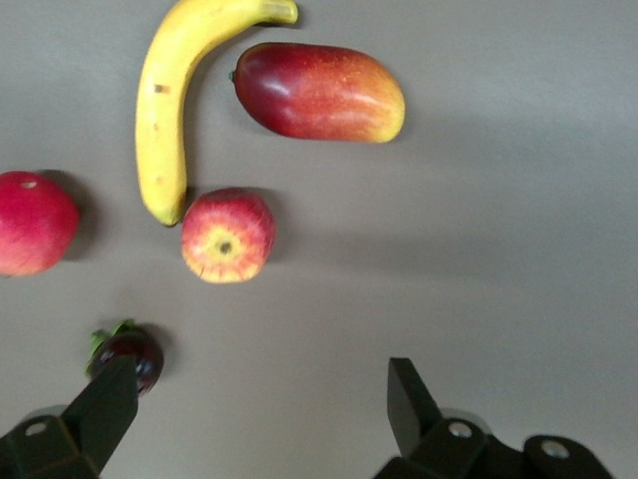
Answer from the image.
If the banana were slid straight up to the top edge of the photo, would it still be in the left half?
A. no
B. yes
B
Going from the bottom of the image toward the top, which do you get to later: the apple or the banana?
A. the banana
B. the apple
A
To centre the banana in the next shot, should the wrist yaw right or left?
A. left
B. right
A
